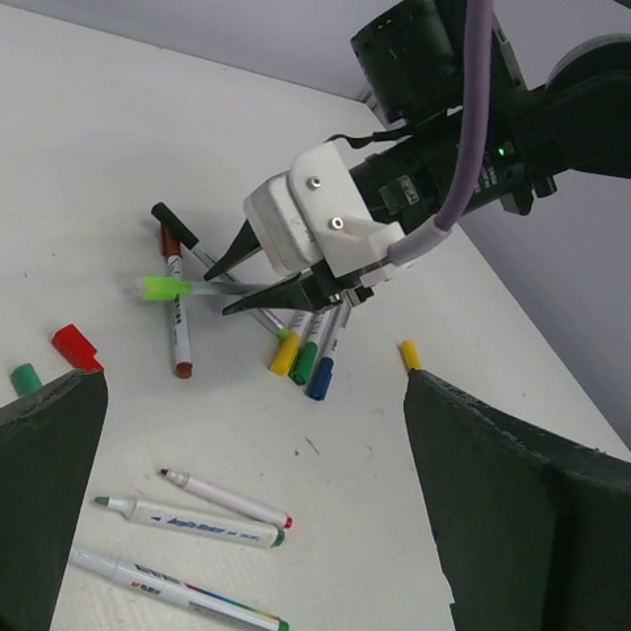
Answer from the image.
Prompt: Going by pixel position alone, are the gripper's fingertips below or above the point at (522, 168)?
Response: Below.

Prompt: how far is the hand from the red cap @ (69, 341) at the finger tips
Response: 18.0 centimeters.

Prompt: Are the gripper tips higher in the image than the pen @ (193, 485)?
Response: Yes.

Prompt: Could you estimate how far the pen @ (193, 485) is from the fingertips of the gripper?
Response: 16.3 centimeters.

